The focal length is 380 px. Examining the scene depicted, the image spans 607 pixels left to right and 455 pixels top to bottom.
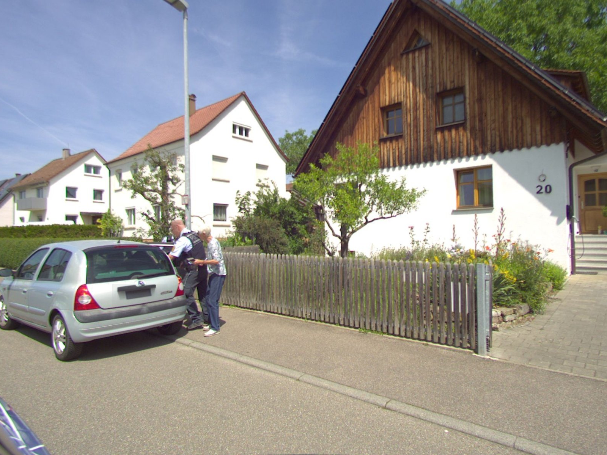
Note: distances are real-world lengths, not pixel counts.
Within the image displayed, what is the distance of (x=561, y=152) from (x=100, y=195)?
41.9m

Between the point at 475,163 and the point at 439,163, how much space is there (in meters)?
1.14

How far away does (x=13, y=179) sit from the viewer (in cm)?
4968

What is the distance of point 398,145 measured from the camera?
1350 centimetres

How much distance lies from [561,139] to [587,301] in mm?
5199

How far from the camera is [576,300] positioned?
728 cm

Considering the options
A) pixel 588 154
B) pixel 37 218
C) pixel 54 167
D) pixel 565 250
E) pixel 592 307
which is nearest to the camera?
pixel 592 307

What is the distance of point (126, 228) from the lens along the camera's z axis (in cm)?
2698

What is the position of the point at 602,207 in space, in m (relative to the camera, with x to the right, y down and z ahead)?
(10.16, -0.67, 12.78)

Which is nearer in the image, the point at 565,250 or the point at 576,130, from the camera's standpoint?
the point at 565,250

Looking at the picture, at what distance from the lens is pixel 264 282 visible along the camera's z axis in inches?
318

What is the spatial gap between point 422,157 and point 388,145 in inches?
53.5

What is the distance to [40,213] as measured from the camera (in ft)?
123

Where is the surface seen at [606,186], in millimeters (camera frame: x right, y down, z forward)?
(11102, -1468, 13781)

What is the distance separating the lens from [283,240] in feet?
48.8

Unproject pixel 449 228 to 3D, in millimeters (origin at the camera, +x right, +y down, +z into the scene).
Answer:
(4771, 46, 12345)

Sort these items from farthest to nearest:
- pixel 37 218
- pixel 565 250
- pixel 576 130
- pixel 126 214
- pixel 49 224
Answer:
1. pixel 37 218
2. pixel 49 224
3. pixel 126 214
4. pixel 576 130
5. pixel 565 250

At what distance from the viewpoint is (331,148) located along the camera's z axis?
50.5 ft

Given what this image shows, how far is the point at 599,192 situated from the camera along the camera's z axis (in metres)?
12.9

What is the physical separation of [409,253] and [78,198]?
37.8 metres

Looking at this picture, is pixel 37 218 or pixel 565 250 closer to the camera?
pixel 565 250

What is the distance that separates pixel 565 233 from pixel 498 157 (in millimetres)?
2773
